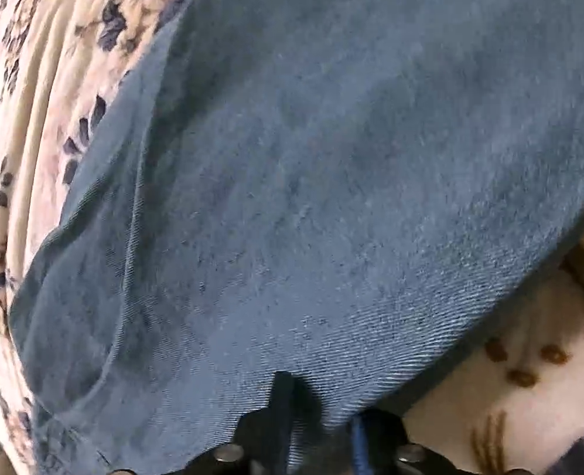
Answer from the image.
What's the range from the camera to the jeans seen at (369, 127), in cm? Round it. 10
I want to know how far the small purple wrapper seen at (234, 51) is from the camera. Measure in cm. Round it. not in this picture
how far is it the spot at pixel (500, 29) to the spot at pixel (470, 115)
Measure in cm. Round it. 4
